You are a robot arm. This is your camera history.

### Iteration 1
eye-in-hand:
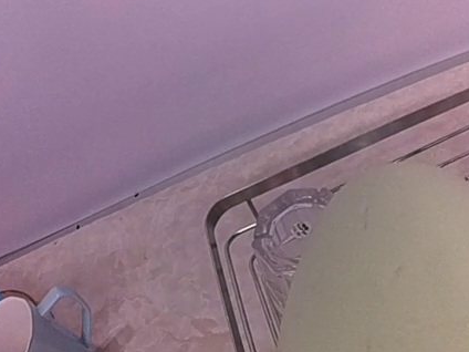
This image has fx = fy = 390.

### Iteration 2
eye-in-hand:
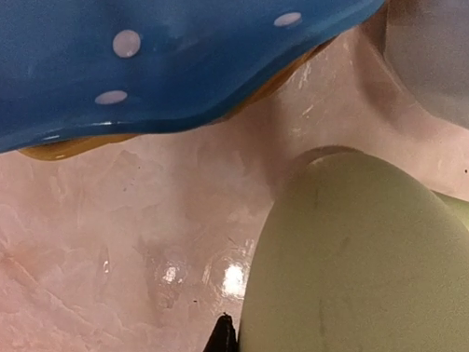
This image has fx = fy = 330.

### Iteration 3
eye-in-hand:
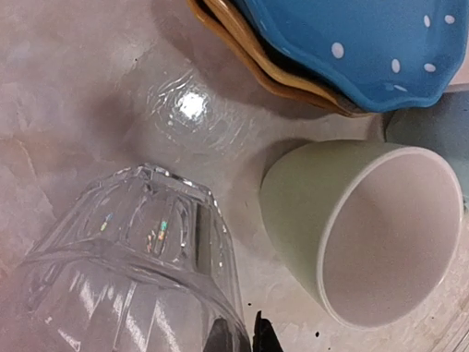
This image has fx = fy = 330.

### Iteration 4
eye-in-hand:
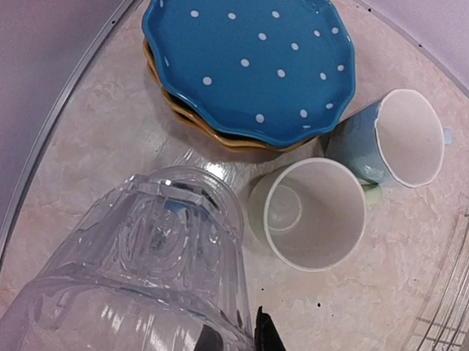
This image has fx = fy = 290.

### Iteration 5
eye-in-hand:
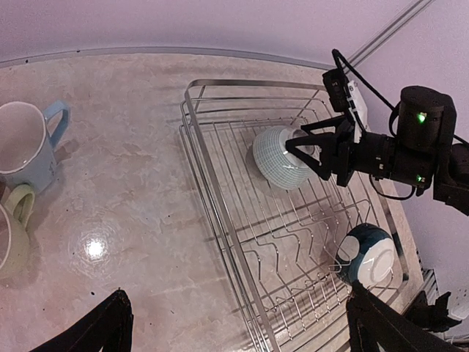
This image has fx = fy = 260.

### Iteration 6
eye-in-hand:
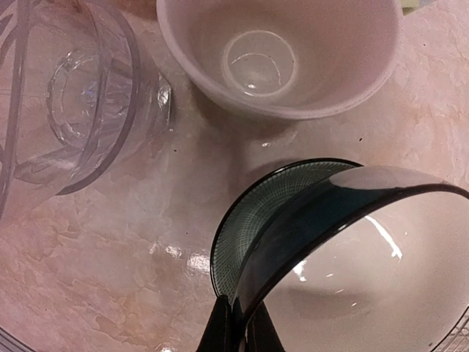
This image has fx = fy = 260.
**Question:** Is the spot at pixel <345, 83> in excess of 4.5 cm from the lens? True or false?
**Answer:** True

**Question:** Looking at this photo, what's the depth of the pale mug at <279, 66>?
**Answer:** 16.3 cm

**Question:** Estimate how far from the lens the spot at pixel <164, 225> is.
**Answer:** 18.4 cm

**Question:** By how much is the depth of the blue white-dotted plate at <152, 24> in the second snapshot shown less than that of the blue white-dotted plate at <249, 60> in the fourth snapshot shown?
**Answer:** 15.2 cm

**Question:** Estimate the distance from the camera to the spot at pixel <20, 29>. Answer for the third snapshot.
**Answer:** 15.6 cm

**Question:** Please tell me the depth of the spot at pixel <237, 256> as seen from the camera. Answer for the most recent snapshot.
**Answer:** 12.0 cm

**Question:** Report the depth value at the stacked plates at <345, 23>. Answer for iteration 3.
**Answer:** 13.2 cm

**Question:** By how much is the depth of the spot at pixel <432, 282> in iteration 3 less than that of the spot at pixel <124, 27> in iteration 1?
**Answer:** 25.7 cm

